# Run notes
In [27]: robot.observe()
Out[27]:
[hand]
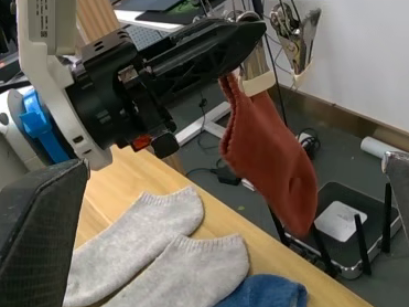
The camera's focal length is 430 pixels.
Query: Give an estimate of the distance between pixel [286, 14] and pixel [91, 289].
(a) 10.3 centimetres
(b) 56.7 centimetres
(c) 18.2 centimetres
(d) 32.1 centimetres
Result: (d) 32.1 centimetres
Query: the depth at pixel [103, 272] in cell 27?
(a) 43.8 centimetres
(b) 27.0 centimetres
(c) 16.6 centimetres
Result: (a) 43.8 centimetres
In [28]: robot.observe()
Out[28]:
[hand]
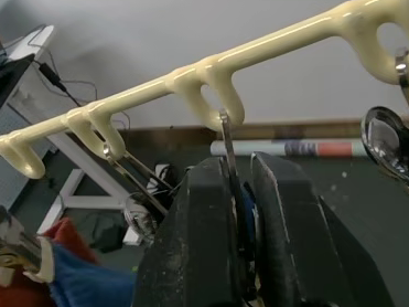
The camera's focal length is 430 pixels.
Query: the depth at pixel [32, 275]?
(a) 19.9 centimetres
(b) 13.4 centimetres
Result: (a) 19.9 centimetres
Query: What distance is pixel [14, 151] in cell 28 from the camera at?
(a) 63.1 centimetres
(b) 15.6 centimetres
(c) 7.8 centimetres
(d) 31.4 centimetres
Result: (b) 15.6 centimetres
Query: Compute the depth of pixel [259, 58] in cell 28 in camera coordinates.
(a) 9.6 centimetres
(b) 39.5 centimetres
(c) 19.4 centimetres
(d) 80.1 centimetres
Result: (a) 9.6 centimetres
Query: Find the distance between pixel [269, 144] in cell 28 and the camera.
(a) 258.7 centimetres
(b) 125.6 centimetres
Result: (b) 125.6 centimetres
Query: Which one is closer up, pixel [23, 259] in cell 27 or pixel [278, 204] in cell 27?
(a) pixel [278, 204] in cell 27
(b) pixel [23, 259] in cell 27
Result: (b) pixel [23, 259] in cell 27
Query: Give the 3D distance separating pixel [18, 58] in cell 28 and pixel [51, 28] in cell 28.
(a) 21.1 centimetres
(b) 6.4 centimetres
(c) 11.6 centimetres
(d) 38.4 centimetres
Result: (c) 11.6 centimetres
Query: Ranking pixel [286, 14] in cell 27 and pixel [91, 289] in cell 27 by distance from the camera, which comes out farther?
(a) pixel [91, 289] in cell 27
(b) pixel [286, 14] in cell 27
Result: (a) pixel [91, 289] in cell 27
